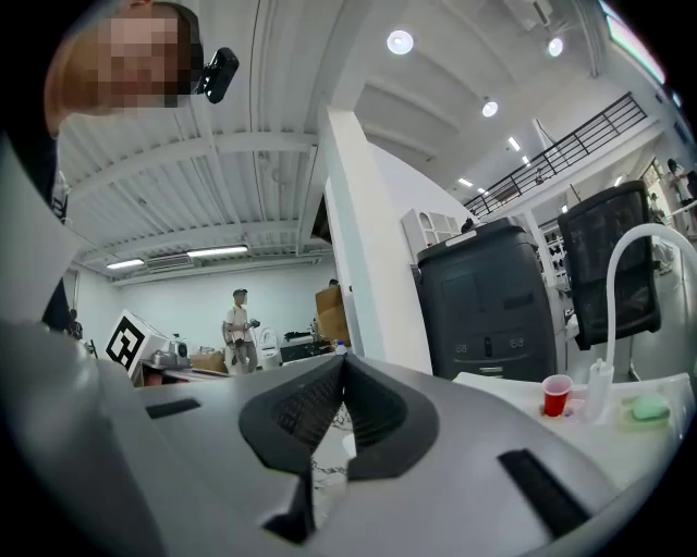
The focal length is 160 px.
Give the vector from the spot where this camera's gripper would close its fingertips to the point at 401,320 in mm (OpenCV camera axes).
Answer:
(236, 142, 573)

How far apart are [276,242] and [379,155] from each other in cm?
278.1

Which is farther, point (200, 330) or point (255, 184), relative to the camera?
point (200, 330)

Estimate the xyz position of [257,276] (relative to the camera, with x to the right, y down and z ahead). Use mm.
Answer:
(-2226, 31, 3716)

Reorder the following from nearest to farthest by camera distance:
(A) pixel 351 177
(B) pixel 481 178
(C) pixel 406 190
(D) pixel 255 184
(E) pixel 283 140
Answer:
1. (A) pixel 351 177
2. (E) pixel 283 140
3. (D) pixel 255 184
4. (C) pixel 406 190
5. (B) pixel 481 178

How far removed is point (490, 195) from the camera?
12.298 ft

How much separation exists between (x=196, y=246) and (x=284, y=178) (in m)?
2.640

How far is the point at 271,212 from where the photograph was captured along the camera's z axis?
8.469ft

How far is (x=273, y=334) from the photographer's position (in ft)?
11.691

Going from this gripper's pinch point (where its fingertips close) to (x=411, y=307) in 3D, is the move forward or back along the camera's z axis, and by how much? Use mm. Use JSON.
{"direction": "forward", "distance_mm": 607}

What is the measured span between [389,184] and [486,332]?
2377 millimetres

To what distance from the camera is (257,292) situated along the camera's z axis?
3.633 m

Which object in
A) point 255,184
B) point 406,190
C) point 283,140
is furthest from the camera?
point 406,190

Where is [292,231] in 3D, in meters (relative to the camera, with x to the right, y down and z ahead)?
(-1.090, -0.865, 3.034)

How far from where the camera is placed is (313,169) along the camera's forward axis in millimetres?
1644

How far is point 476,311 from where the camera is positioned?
1.871ft

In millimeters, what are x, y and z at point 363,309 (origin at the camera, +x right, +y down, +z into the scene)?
(69, 160, 759)

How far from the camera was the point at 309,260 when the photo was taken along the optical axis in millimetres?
3992

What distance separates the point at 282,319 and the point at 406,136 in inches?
245.79

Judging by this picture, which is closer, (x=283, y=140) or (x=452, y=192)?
(x=283, y=140)

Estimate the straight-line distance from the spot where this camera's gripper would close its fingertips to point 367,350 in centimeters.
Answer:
72.9

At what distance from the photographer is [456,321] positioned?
25.07 inches

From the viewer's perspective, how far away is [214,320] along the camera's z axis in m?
3.205

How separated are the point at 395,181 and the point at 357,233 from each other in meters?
2.191

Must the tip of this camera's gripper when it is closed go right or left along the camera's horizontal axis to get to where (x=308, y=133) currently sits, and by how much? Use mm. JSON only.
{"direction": "left", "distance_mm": 417}

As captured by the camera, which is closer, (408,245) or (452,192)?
(408,245)

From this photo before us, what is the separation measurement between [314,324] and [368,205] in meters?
1.806
